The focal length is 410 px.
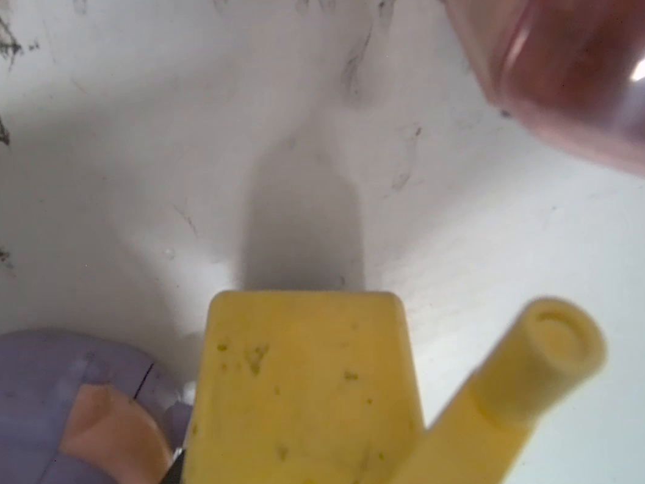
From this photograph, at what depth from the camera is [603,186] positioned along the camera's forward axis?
119 mm

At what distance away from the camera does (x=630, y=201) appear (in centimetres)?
12.1

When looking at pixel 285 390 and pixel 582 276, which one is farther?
pixel 582 276

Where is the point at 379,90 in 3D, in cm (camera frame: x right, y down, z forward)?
(1.4, -3.6, 10.5)

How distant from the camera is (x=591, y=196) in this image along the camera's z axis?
120 mm

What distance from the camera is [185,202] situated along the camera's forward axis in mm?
114

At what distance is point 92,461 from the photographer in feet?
0.29

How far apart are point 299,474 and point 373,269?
0.224ft

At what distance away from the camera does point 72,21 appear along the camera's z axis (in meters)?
0.10

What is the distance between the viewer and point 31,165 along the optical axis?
10.7cm

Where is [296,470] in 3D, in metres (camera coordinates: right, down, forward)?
(-0.004, 0.034, 0.066)

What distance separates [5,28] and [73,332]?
82mm

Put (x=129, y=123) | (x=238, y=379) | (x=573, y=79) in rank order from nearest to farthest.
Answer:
(x=573, y=79), (x=238, y=379), (x=129, y=123)

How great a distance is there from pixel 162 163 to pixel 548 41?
0.300ft

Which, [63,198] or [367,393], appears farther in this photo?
[63,198]

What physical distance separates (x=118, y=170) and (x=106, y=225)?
1.6cm

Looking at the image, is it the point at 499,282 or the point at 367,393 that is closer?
the point at 367,393

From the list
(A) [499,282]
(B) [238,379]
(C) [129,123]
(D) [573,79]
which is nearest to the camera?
(D) [573,79]

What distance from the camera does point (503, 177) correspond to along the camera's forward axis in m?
0.12

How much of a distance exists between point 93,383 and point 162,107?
0.215ft

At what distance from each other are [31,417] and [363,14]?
0.12 m

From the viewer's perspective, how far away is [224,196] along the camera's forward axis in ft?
0.37

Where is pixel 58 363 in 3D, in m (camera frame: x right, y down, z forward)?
(-0.068, 0.029, 0.104)
